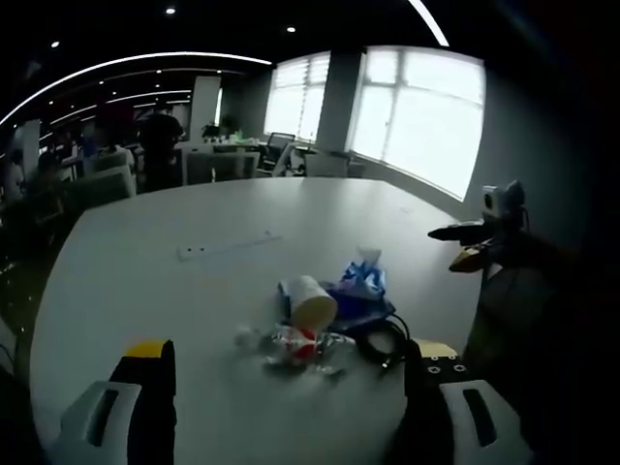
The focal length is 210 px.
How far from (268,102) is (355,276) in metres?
4.844

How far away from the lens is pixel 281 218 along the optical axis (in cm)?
63.4

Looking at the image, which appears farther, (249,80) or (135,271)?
(249,80)

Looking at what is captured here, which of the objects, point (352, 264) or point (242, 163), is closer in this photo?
point (352, 264)

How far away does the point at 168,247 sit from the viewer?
1.468ft

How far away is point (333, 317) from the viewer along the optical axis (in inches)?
12.40

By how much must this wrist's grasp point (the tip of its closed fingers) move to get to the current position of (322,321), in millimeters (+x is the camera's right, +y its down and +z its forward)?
(31, 74, 189)

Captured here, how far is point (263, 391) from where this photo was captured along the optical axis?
0.732ft

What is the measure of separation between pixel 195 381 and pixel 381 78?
129.55 inches

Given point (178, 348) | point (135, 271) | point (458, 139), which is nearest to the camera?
point (178, 348)

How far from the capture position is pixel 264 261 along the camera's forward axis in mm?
458

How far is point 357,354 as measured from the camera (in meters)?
0.287

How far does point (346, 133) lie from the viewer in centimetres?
269.4

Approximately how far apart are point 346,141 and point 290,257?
9.308 ft

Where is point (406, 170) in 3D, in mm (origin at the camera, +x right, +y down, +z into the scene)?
(1283, -919, 2245)

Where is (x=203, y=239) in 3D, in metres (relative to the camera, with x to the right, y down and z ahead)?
(-0.264, -0.011, 0.495)

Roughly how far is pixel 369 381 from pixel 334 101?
11.276 feet

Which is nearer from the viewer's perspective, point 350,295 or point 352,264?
point 350,295

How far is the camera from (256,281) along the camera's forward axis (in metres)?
0.400

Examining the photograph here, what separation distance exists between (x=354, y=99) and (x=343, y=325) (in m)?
3.098

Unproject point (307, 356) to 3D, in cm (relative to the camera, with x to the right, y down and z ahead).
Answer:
(0.4, 16.3, 26.8)

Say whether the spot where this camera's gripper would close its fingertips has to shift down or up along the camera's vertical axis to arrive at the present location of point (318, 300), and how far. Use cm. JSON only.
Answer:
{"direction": "down", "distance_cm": 3.4}

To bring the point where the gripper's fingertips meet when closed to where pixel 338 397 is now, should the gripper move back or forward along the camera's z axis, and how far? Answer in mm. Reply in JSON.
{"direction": "forward", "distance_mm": 101}

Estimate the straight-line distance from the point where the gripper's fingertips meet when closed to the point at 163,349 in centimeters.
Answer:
8.4

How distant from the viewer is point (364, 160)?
2.643m

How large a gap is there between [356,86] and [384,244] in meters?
2.862

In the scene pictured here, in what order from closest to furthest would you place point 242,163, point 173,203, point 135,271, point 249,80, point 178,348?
point 178,348 → point 135,271 → point 173,203 → point 242,163 → point 249,80
